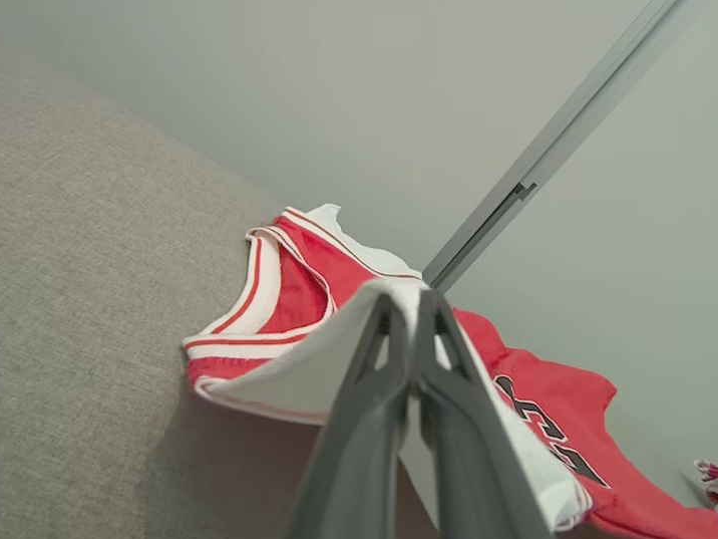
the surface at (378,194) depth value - 77.4 cm.
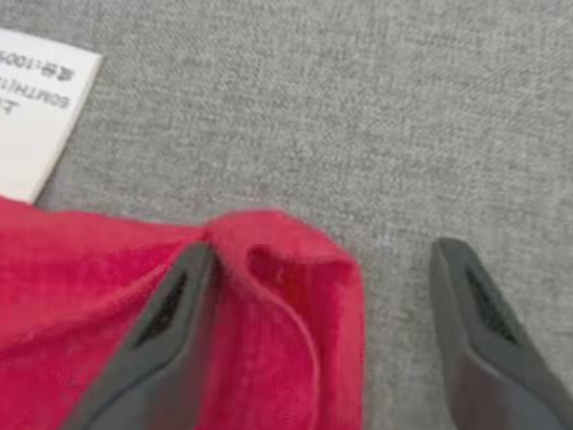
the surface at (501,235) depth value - 10.4 cm.
